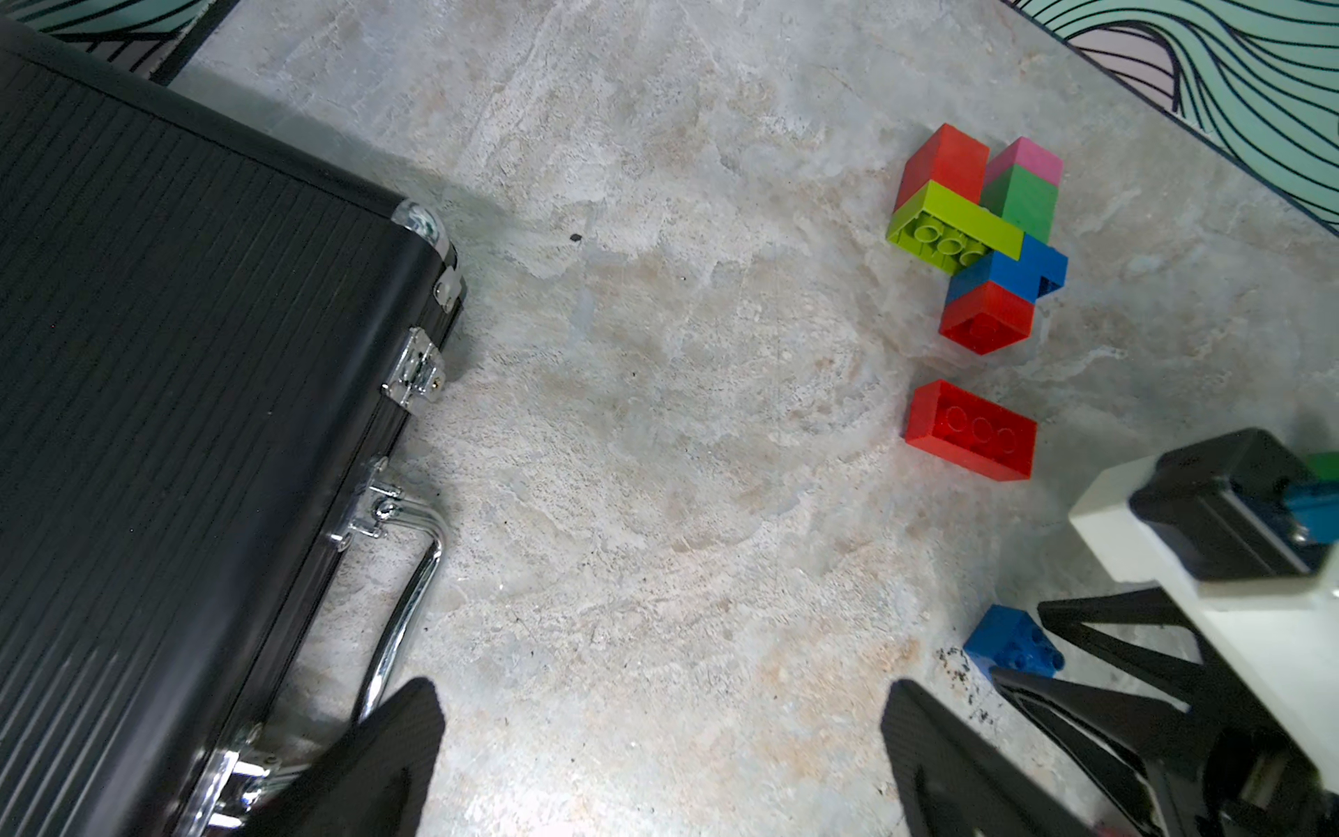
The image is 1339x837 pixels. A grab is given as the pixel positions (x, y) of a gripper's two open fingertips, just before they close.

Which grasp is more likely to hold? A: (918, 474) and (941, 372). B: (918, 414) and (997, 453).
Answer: A

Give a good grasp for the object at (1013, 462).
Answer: [[948, 498], [969, 374]]

